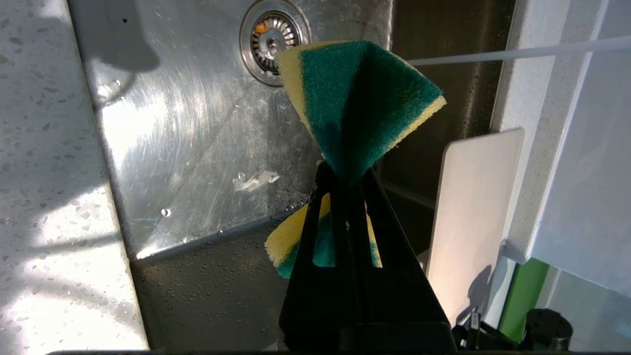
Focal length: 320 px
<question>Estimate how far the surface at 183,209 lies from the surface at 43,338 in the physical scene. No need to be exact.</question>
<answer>In the real scene, the surface at 43,338 and the surface at 183,209 are separated by 26 cm, point to point.</answer>
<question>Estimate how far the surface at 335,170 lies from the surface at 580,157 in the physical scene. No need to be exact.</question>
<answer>In the real scene, the surface at 580,157 and the surface at 335,170 are separated by 63 cm, point to point.</answer>
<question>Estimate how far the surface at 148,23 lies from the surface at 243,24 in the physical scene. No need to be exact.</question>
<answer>In the real scene, the surface at 243,24 and the surface at 148,23 are separated by 12 cm, point to point.</answer>
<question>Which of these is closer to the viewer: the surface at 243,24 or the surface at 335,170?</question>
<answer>Between the surface at 335,170 and the surface at 243,24, the nearer to the camera turns out to be the surface at 335,170.</answer>
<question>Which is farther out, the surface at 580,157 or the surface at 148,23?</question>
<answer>Of the surface at 580,157 and the surface at 148,23, the more remote from the camera is the surface at 580,157.</answer>
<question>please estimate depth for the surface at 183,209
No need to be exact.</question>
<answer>Seen from the camera, the surface at 183,209 lies at a depth of 43 cm.</answer>
